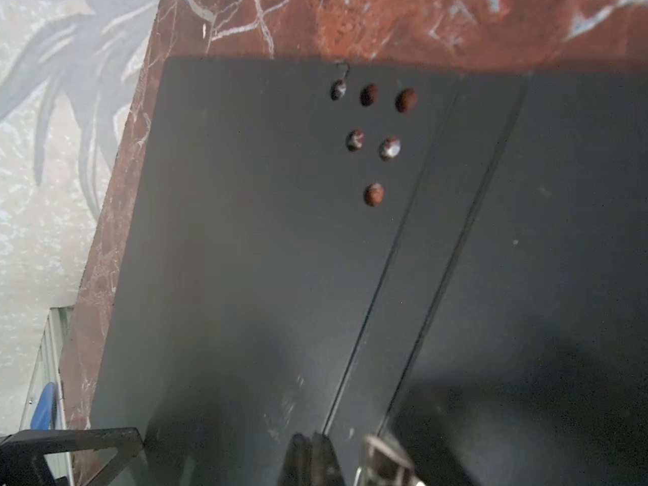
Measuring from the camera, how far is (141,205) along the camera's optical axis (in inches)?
10.24

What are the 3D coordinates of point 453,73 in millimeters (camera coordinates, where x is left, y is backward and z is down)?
(-38, -106, -47)

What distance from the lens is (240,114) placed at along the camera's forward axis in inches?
7.01

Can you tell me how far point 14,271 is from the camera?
1.355 feet

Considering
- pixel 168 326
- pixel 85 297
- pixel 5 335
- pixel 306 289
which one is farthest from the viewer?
pixel 5 335

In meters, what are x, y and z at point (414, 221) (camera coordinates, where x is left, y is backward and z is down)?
(-0.028, -0.109, -0.006)

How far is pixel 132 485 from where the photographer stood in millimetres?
229

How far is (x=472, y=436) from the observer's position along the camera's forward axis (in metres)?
0.091

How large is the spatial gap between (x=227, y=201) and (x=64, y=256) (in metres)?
0.394

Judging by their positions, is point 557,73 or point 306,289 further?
point 306,289

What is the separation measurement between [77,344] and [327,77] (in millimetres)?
389

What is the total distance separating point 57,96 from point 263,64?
0.305 m

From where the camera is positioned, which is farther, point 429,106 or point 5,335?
point 5,335

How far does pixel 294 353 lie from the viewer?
0.137 m

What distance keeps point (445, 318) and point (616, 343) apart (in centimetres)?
3.7

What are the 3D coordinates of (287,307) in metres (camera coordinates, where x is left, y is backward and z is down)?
(0.016, -0.142, 0.026)

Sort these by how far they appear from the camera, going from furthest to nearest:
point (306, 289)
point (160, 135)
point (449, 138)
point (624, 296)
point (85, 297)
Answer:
point (85, 297) → point (160, 135) → point (306, 289) → point (449, 138) → point (624, 296)

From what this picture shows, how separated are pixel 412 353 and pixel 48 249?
0.498 metres

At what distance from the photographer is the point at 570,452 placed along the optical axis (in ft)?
0.256

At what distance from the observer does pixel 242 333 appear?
161 mm

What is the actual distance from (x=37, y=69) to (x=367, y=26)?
0.362 m

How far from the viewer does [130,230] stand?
272 mm

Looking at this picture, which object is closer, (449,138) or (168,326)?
(449,138)
